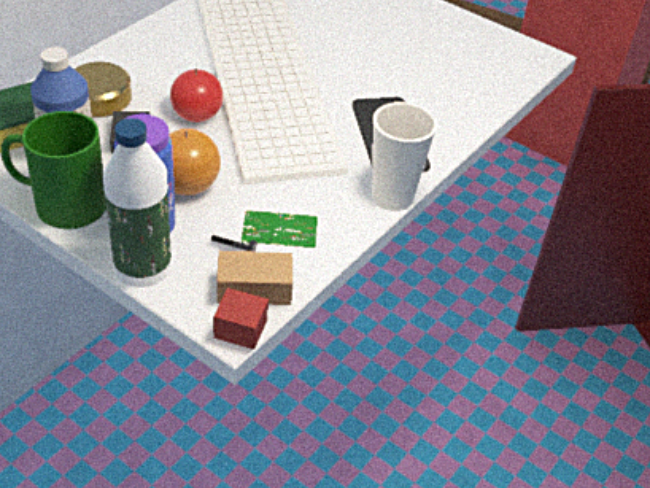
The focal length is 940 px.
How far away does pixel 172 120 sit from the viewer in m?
1.221

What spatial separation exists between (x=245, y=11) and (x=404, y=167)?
0.458 meters

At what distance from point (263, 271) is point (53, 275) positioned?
932 mm

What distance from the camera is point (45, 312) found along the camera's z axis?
1839mm

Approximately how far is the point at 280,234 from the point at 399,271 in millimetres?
1182

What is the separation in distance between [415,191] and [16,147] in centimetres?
49.3

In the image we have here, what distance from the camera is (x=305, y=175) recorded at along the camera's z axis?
115.2cm

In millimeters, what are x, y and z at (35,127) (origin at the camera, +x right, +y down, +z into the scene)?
(-322, -129, 1038)

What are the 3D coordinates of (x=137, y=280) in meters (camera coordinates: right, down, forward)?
(-0.200, 0.039, 1.004)

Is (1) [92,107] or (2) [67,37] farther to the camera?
(2) [67,37]

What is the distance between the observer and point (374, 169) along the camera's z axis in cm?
110.1

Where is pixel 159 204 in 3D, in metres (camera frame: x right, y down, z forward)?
(-0.166, -0.040, 0.944)

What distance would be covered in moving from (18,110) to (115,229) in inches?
11.43

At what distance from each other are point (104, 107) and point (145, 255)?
12.01 inches

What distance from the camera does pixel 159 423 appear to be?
6.197 ft

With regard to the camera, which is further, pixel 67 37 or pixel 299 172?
pixel 67 37

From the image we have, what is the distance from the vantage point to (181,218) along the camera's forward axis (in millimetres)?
1092

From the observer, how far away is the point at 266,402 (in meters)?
1.945

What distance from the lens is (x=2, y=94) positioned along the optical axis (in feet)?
3.836

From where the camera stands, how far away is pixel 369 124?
1230 mm
